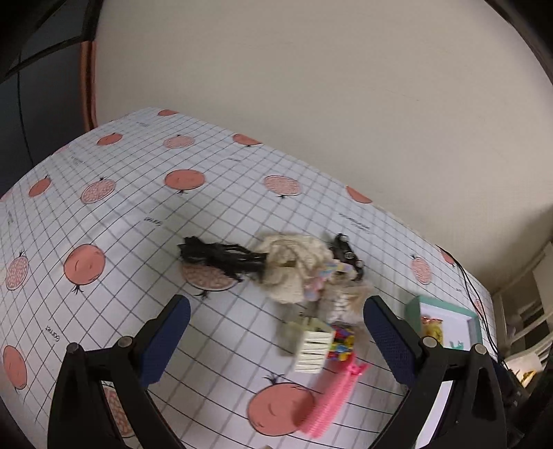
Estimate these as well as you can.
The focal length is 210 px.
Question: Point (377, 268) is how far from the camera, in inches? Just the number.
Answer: 12.4

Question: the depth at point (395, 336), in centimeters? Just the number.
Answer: 7.2

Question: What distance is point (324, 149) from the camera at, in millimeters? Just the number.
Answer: 443

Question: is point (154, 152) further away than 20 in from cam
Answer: no

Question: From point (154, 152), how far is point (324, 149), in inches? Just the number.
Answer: 14.5

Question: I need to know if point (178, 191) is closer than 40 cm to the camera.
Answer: yes

